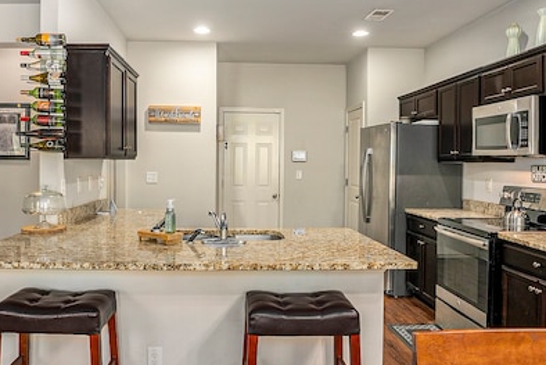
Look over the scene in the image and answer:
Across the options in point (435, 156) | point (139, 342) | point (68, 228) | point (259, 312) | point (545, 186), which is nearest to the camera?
point (259, 312)

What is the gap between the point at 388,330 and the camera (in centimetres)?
401

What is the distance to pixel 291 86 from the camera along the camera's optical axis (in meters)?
6.65

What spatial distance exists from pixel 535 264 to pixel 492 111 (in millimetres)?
1292

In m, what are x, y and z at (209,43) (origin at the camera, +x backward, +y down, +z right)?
(-5.42, -1.52, -0.69)

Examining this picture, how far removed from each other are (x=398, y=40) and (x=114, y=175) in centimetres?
331

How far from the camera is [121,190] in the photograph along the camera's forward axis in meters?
5.30

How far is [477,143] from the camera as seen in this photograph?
408 cm

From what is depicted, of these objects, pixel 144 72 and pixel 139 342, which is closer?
pixel 139 342

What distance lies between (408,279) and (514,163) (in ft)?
5.01

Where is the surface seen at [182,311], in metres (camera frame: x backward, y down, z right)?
(-2.53, 0.64, -0.46)

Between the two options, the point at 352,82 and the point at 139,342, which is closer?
the point at 139,342

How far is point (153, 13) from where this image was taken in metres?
4.30

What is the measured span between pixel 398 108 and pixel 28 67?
13.4 feet

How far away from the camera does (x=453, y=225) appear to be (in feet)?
12.7

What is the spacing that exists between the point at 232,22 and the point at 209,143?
1.36 metres

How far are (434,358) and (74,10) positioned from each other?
323cm

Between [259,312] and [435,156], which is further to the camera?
[435,156]

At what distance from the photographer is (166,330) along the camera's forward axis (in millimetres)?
2532

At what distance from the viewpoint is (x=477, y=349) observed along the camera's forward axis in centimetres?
110

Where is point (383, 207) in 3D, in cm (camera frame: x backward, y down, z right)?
(-502, 24, 107)

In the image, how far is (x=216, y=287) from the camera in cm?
254

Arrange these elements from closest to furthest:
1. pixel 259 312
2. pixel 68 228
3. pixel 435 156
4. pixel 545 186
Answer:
pixel 259 312, pixel 68 228, pixel 545 186, pixel 435 156
